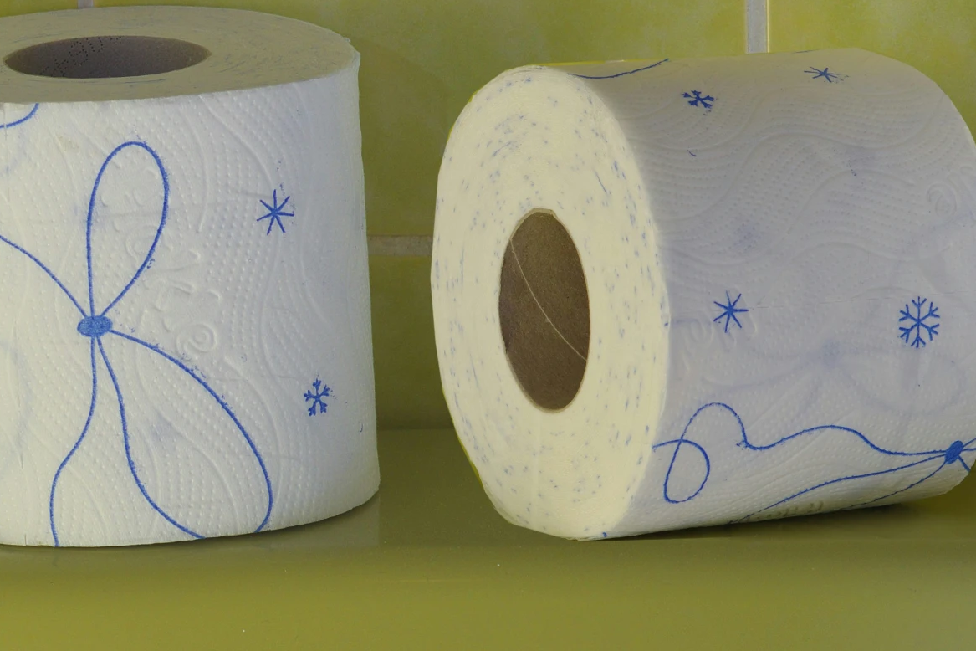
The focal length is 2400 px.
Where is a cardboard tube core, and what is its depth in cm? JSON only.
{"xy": [106, 56], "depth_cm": 52.3}
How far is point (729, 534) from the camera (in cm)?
48.3
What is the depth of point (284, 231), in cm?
48.1
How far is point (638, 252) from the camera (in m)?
0.46
